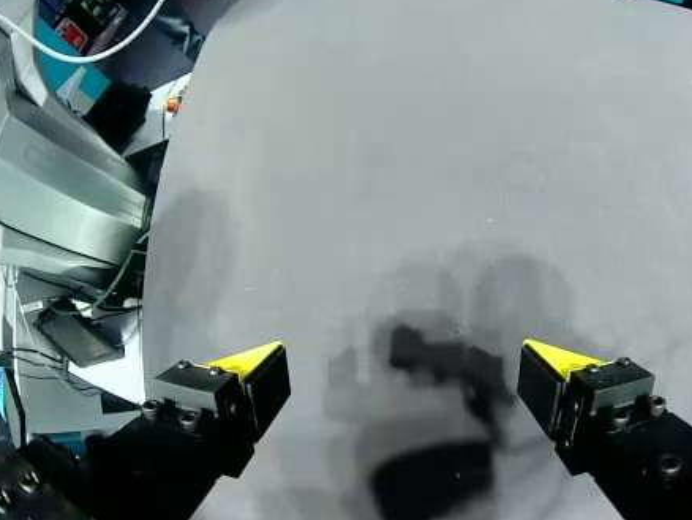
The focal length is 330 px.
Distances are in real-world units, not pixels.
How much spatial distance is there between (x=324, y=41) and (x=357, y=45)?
45mm

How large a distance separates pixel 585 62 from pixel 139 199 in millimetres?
812

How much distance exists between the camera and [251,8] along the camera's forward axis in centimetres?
39.4

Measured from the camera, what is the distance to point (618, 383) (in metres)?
0.059

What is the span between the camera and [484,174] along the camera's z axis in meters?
0.239

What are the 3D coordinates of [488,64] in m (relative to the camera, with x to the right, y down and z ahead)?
(0.130, -0.186, 0.256)

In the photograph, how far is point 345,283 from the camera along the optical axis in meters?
0.258

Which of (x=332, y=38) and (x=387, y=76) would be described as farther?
(x=332, y=38)

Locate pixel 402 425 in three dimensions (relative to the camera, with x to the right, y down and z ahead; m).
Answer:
(0.036, 0.123, 0.223)

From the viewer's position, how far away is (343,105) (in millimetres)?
294

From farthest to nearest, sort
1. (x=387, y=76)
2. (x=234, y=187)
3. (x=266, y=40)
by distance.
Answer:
(x=266, y=40), (x=234, y=187), (x=387, y=76)

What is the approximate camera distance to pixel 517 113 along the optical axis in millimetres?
239

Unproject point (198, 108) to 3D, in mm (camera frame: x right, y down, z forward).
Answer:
(-196, -184, 366)

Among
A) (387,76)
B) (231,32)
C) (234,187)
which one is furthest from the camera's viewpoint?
(231,32)

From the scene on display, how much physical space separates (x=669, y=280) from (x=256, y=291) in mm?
345

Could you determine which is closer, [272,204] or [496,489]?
[496,489]

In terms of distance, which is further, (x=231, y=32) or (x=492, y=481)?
(x=231, y=32)

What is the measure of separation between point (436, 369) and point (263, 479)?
18.7cm

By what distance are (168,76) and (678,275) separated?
2225 millimetres

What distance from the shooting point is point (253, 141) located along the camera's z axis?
1.048ft

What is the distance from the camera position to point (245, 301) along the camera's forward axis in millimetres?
283

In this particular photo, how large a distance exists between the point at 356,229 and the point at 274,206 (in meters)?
0.082

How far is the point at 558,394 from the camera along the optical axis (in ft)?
0.250
